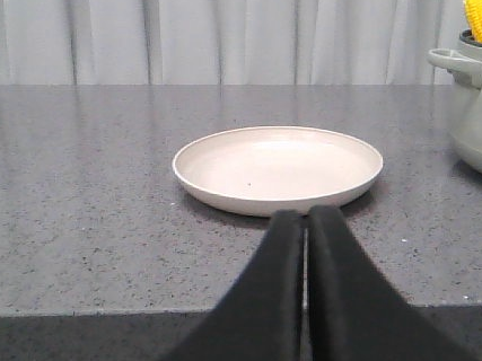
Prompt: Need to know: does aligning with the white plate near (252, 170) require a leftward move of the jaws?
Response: yes

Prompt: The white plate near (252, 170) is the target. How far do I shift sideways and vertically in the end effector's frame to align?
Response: 0.045m left; 0.192m down

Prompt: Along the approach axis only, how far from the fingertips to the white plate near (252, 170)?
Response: 0.386m

